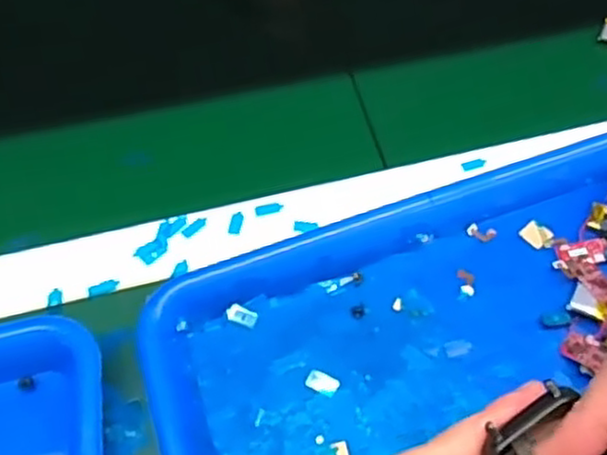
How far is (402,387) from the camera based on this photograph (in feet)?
1.155

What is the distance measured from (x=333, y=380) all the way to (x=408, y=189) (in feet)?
0.446

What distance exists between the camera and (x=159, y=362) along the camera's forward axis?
0.354 meters

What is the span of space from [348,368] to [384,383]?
20 mm

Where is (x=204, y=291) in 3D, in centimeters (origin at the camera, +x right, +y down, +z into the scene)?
(-4.9, 3.2, 37.6)

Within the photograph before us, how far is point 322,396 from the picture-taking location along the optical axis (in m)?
0.353

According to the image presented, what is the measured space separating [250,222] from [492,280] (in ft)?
0.485

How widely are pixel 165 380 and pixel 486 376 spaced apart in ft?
0.522

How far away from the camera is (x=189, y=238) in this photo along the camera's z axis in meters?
0.422

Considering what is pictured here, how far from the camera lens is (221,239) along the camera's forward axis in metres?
0.419

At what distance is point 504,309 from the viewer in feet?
1.225

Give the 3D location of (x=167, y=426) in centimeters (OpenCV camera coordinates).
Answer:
(-5.9, 8.9, 33.4)

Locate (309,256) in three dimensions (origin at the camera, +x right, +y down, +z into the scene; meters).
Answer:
(0.005, 0.015, 0.386)

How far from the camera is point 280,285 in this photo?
38.7 cm

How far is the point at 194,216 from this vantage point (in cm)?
43.1

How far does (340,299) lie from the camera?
38.6 cm
